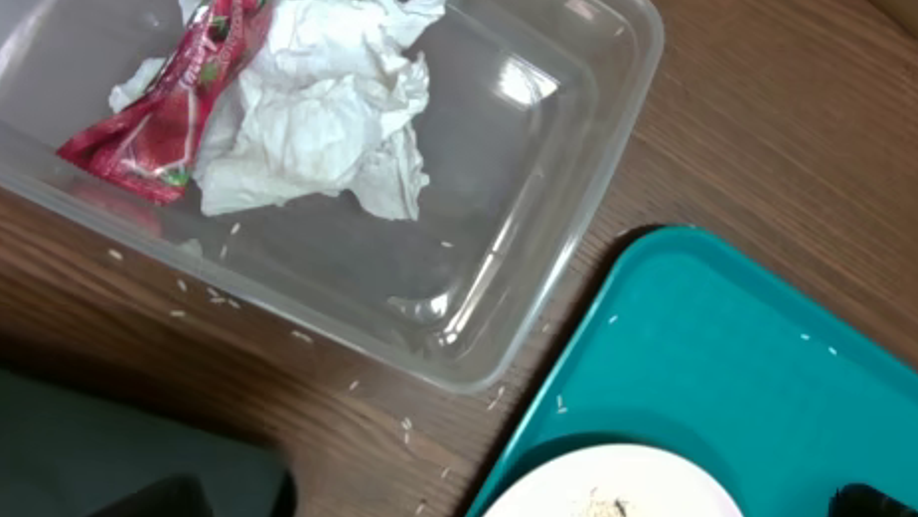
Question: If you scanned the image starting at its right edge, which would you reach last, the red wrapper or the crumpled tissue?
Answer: The red wrapper

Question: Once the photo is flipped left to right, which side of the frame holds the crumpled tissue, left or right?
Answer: Right

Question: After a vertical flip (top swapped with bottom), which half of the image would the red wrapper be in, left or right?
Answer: Left

